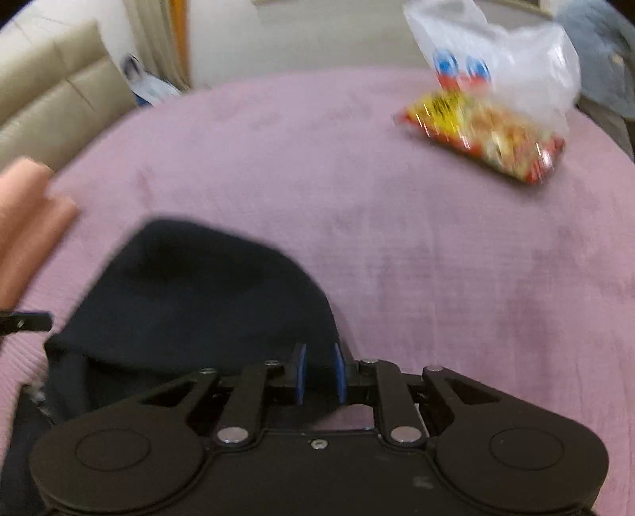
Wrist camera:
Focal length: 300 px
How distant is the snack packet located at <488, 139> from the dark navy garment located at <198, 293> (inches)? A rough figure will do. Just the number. 16
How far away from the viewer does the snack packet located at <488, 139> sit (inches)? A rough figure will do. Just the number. 13
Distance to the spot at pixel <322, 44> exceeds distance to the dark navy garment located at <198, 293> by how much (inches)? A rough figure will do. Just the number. 37
